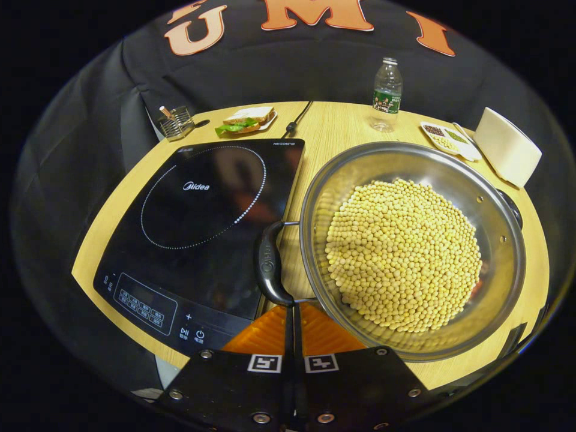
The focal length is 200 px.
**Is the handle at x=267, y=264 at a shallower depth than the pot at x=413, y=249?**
yes

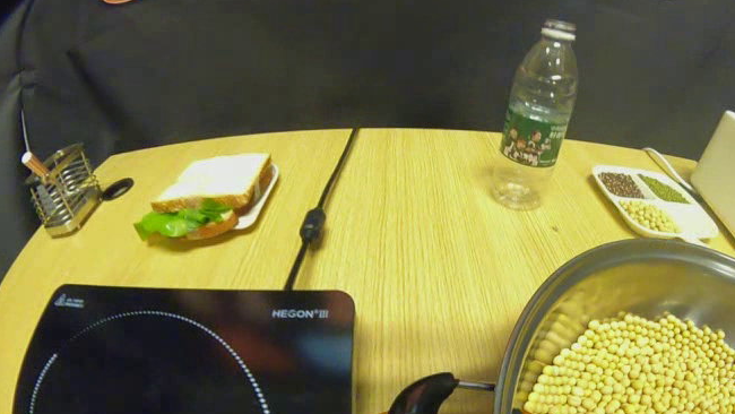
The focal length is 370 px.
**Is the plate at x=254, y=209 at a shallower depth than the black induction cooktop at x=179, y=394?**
no

